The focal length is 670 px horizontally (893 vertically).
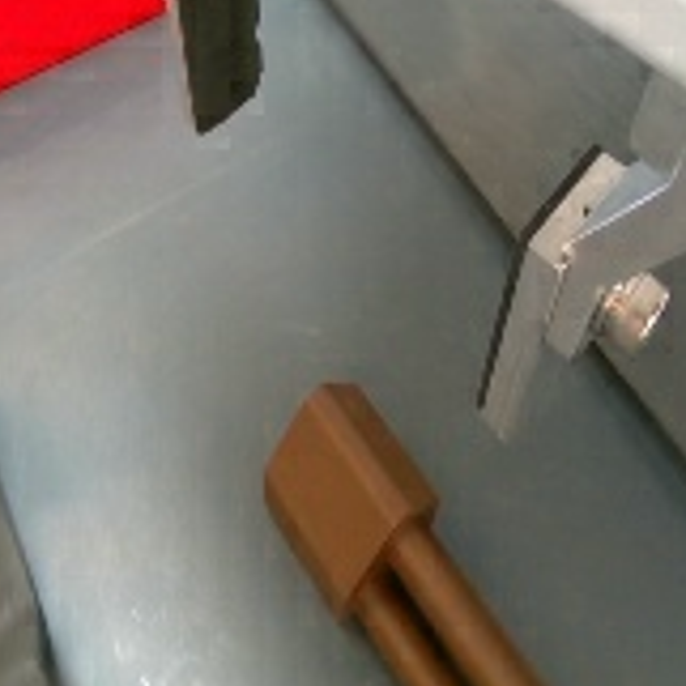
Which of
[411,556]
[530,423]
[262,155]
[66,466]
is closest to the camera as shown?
[411,556]

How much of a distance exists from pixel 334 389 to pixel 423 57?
153mm

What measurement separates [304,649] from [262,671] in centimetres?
1.4

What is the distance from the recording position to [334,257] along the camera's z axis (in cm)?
27.5

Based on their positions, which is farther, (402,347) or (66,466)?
(402,347)

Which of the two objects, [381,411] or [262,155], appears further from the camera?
[262,155]

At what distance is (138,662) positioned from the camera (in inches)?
7.86

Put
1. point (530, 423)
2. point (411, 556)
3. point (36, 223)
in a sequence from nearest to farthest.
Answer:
point (411, 556)
point (530, 423)
point (36, 223)

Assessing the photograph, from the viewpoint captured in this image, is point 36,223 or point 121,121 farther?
point 121,121

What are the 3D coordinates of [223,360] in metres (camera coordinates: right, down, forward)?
(-0.045, 0.005, 0.249)

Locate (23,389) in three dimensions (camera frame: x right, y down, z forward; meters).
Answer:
(-0.116, 0.013, 0.237)

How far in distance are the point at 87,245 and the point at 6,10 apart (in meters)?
0.092

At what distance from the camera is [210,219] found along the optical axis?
0.279 meters

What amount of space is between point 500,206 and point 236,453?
135mm

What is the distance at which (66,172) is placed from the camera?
0.285 m

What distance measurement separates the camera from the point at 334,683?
0.202 metres

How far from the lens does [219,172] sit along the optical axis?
0.956 ft

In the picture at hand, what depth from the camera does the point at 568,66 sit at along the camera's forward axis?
0.875 feet

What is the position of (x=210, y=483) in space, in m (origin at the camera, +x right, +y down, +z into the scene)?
(-0.046, 0.036, 0.227)

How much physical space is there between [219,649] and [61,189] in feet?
0.541

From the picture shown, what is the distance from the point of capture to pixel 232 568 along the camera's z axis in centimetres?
21.5

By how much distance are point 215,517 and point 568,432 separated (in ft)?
0.427

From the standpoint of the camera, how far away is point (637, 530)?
9.15 inches
